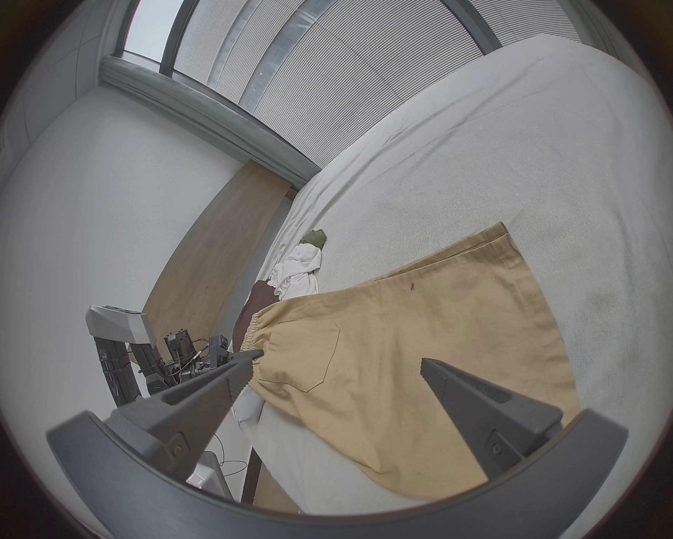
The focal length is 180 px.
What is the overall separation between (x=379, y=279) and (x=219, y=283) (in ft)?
3.049

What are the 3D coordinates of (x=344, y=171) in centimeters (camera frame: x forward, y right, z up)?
(74.3, 3.7, 43.9)

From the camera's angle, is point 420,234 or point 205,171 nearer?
point 420,234

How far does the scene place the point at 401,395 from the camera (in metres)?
0.165

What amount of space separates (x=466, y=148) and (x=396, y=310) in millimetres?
327

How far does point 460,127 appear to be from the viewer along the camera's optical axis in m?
0.288

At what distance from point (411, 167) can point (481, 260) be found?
11.81 inches

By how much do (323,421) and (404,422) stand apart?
0.108 metres

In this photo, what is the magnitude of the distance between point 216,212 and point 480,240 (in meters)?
1.237

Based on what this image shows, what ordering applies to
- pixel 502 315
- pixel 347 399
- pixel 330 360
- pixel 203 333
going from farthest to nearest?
1. pixel 203 333
2. pixel 330 360
3. pixel 347 399
4. pixel 502 315

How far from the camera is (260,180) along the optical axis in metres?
1.201

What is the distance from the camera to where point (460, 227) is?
8.50 inches

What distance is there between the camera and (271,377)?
0.865 ft

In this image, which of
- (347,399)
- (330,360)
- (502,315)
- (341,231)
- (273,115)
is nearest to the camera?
(502,315)

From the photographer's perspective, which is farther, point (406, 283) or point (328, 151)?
point (328, 151)

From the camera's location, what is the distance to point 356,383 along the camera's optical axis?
208 mm

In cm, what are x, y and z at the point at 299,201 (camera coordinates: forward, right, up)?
(111.8, -23.3, 44.4)

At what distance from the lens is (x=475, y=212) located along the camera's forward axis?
0.674ft

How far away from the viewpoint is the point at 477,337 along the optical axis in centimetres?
13.8

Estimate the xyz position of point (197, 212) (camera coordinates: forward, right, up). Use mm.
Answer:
(932, -855, 361)

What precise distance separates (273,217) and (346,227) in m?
0.936

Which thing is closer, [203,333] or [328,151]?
[203,333]

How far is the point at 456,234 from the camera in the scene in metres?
0.217
